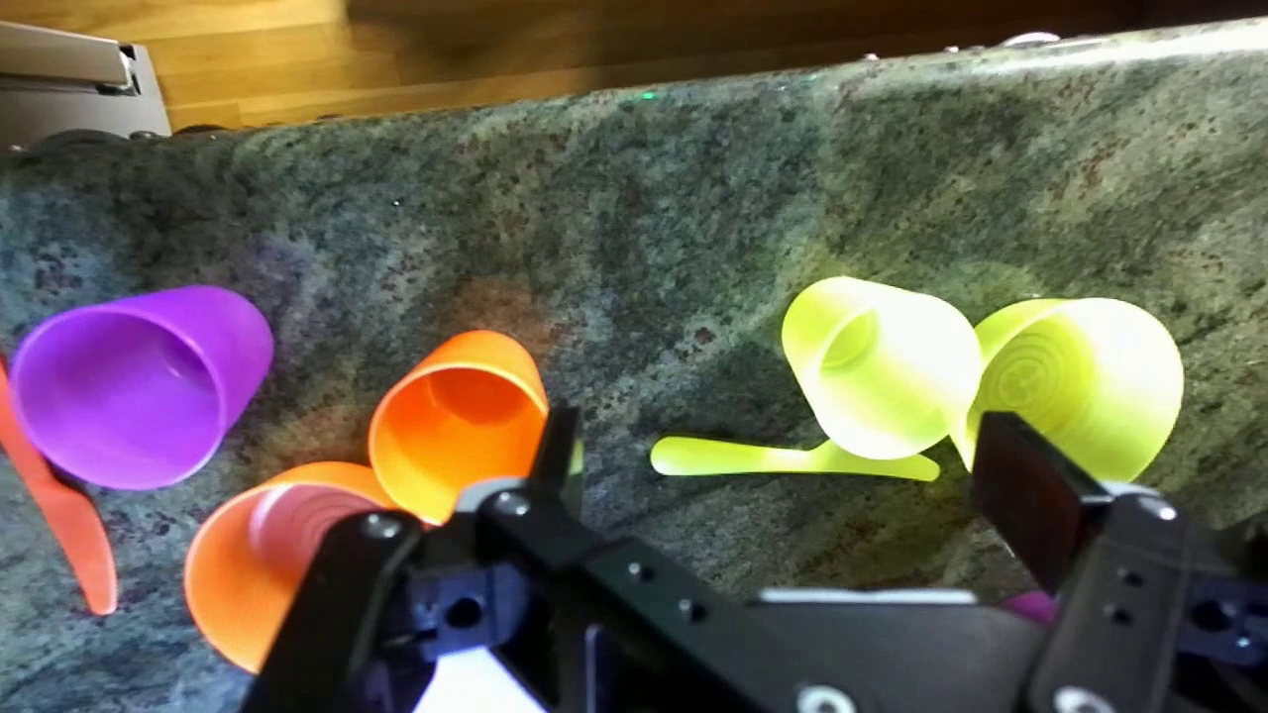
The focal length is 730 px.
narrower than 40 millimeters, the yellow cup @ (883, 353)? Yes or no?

no

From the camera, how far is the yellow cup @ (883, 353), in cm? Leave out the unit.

38.5

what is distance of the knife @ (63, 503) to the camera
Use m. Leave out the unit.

0.379

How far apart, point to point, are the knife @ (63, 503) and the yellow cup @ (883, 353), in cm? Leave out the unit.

43.7

